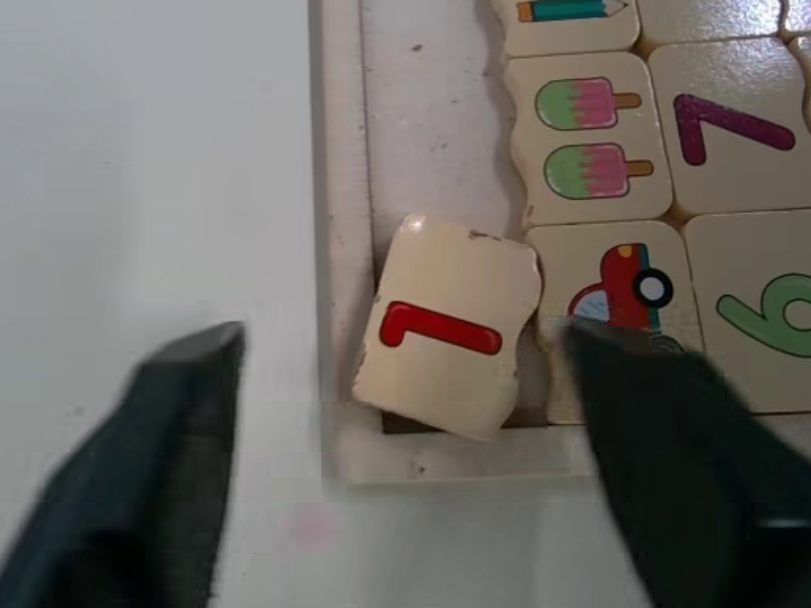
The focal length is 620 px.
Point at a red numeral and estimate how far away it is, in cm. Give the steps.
Location: (403, 315)
Endpoints: (384, 322), (498, 333)
Size in pixels = sqrt((498 - 384)^2 + (333 - 322)^2) = 115 px
Physical size ≈ 2.0 cm
Distance from the camera = focal length * physical size / size in pixels = 620 * 2.0 / 115 = 10.8 cm
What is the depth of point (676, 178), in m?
0.116
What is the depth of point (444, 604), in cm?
10.6
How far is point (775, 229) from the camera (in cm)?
11.2
